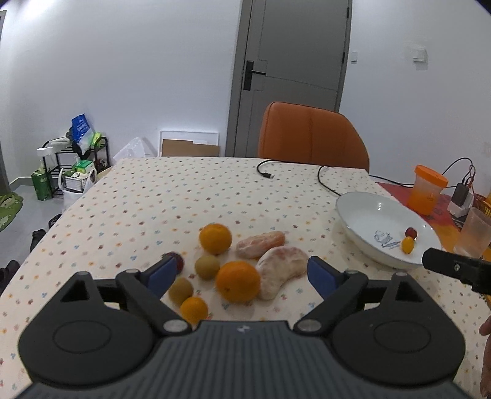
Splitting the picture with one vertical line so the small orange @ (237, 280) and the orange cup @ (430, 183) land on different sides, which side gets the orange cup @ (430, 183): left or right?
right
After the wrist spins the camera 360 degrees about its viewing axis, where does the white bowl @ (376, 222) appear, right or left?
right
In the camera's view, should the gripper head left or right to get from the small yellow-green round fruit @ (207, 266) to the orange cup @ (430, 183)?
right
